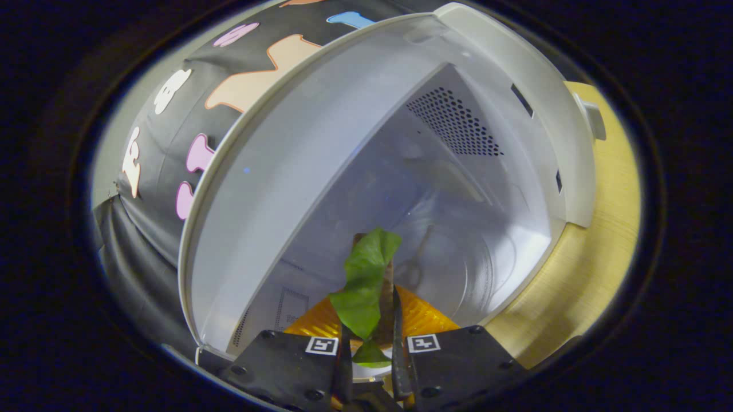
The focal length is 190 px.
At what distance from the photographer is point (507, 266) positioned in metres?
0.13

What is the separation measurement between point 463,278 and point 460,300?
26mm

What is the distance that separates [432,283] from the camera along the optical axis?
182 mm

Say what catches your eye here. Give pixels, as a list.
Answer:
- leafy green food [363, 286]
- open microwave [401, 143]

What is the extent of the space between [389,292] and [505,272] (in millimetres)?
117

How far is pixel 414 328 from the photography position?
76mm

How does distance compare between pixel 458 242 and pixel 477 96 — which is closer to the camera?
pixel 477 96

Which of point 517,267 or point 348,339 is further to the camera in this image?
point 517,267

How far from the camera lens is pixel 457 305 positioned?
142 mm

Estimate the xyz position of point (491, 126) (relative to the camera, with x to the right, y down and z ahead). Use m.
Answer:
(0.067, -0.051, 0.073)

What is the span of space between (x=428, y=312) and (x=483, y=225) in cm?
13.2

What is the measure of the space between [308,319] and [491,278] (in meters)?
0.16

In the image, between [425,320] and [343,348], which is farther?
[425,320]

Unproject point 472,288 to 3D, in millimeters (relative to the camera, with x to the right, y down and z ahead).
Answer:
(102, 88, 143)

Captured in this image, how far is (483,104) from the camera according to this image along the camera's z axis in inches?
2.47

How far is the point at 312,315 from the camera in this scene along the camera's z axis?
86 mm

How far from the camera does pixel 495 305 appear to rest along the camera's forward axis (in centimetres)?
11.5

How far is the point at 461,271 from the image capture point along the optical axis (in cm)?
16.6
